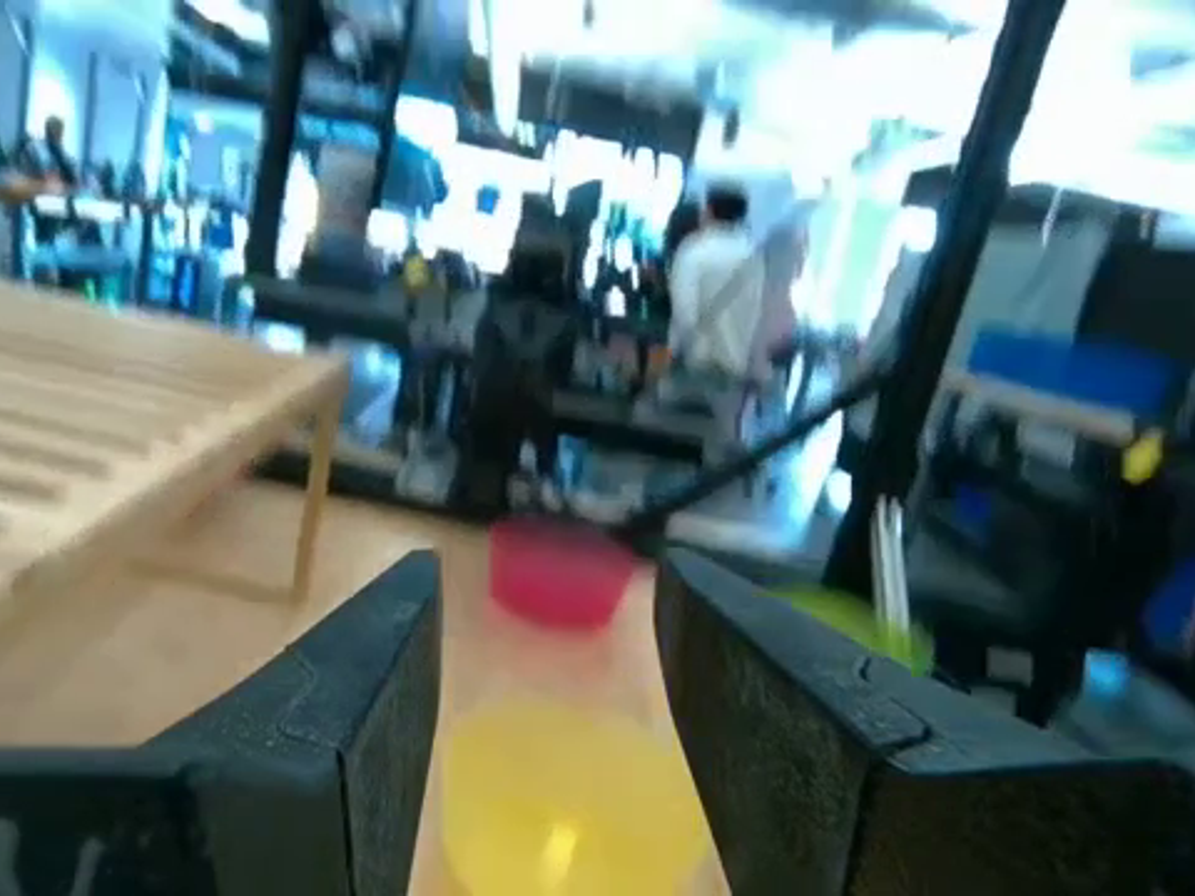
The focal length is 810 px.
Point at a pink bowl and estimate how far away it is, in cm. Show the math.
Position in the image: (558, 568)
Opposite edges: (490, 562), (627, 589)
Span in pixels = sqrt((627 - 490)^2 + (589 - 562)^2) = 140 px
Actual span ≈ 10.6 cm
Depth = focal length * actual span / span in pixels = 810 * 10.6 / 140 = 61.3 cm
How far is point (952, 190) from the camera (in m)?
0.691
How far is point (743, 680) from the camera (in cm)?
7.8
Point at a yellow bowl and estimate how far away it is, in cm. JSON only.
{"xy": [576, 822], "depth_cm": 38.5}
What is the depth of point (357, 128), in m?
1.294
